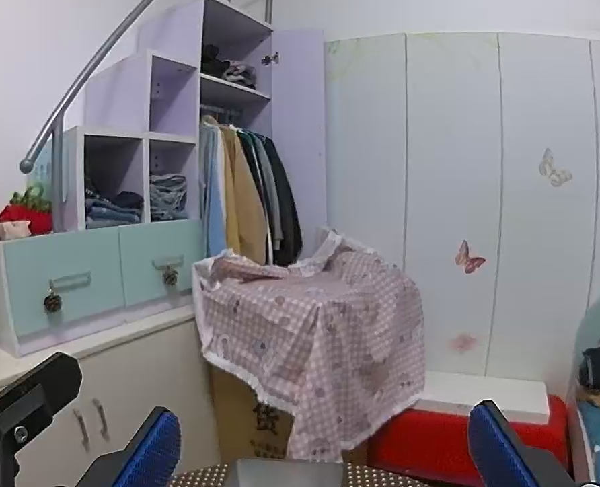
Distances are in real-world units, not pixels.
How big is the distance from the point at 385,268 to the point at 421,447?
69.9 centimetres

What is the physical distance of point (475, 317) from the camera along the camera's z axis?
5.285 ft

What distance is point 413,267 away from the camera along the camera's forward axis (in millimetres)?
1726

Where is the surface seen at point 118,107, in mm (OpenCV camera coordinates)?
(-636, -497, 1320)

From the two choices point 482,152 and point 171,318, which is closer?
point 171,318

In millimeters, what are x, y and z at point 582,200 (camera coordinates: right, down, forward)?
(1096, -212, 1360)

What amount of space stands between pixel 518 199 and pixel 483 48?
66.3 centimetres

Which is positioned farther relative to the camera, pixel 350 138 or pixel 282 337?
pixel 350 138

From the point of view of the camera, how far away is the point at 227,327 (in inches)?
49.71

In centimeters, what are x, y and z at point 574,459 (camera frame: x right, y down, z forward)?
(92.0, 68.6, 102.4)

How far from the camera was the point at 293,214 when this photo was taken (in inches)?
71.23

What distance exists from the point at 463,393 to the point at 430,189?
0.83 meters

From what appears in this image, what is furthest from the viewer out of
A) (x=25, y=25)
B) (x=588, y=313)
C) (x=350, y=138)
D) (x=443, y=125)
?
(x=350, y=138)

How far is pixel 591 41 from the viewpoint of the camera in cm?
126.4

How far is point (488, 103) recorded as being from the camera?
4.987 ft

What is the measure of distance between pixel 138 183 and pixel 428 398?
1.27m

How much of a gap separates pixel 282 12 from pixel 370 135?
85.8cm

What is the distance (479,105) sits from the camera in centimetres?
153.9

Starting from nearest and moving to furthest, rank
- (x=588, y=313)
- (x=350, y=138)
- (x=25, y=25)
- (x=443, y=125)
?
1. (x=25, y=25)
2. (x=588, y=313)
3. (x=443, y=125)
4. (x=350, y=138)

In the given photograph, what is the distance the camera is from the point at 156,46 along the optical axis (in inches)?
61.55

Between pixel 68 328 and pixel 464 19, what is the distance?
1878 mm

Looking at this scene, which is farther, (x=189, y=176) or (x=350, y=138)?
(x=350, y=138)

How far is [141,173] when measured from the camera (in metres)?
1.27
